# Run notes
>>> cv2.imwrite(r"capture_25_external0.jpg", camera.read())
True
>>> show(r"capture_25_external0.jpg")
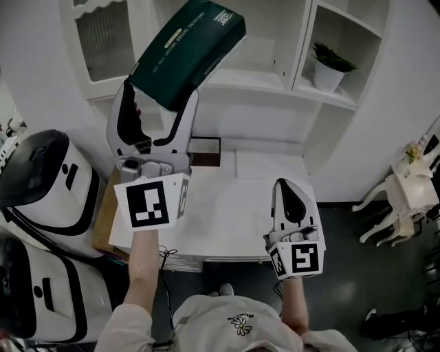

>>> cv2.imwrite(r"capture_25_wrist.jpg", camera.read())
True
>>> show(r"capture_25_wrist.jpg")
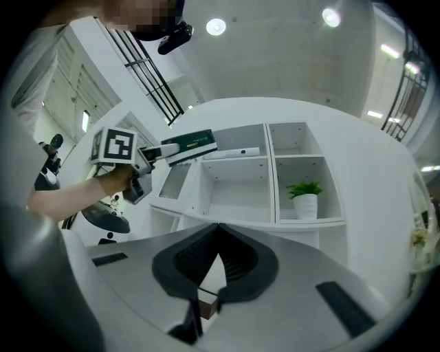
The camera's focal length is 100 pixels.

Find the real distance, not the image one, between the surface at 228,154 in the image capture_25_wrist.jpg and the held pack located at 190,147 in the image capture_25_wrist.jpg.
I get 0.318 meters.

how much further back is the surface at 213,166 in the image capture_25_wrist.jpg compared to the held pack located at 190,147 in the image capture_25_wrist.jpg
Depth difference is 0.354 meters.

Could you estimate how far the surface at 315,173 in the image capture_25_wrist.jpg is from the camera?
0.457 meters from the camera.

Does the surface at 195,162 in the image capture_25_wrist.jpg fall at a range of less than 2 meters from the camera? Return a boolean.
true

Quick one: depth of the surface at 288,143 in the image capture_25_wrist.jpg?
Close to 0.688 meters.

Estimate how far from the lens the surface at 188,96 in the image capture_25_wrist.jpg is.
It's roughly 3.498 meters from the lens.

